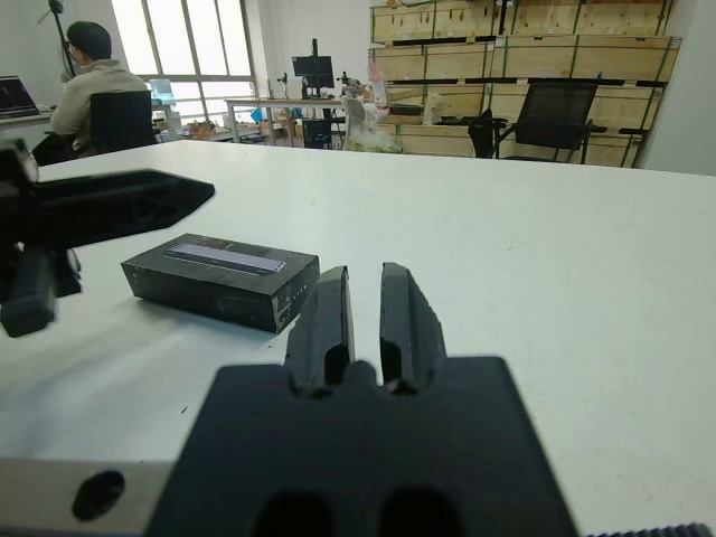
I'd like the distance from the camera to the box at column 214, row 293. 195 mm.
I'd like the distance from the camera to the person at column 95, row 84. 1626 mm.
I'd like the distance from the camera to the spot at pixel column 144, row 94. 1825 mm.
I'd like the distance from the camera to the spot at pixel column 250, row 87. 4572 mm.
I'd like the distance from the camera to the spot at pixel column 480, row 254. 276 mm.
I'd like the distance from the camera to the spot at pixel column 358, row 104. 2526 mm.
